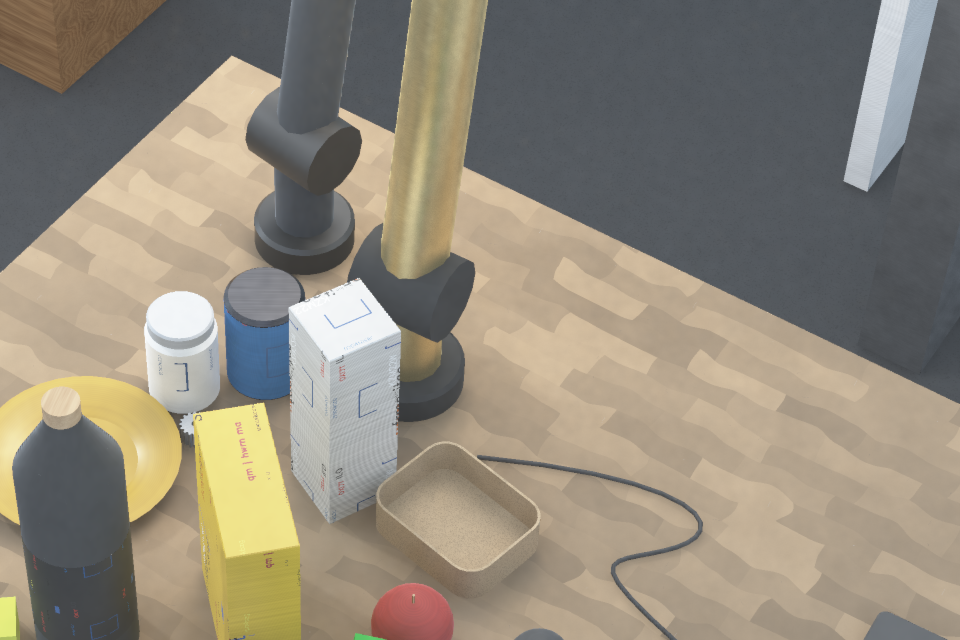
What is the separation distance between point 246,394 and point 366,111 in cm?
134.5

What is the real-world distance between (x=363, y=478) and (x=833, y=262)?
4.567 feet

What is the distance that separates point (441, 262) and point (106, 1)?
60.36 inches

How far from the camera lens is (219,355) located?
2.431 metres

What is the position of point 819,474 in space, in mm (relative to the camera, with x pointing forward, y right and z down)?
(2367, 312, 142)

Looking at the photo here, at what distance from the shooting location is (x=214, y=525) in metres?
2.065

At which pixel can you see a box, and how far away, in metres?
(246, 527), 2.030 metres

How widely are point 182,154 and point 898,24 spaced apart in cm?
117.6

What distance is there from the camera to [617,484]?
234.9 cm

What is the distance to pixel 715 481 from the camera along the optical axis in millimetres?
2356

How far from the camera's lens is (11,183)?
11.667 ft

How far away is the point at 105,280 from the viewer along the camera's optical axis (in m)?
2.488

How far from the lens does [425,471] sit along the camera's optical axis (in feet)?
7.663

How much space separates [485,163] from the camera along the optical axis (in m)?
3.624

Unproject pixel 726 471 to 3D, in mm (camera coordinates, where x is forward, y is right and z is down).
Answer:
(2365, 226, 139)

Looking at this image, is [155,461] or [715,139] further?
[715,139]

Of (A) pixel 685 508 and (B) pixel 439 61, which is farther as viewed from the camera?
(A) pixel 685 508
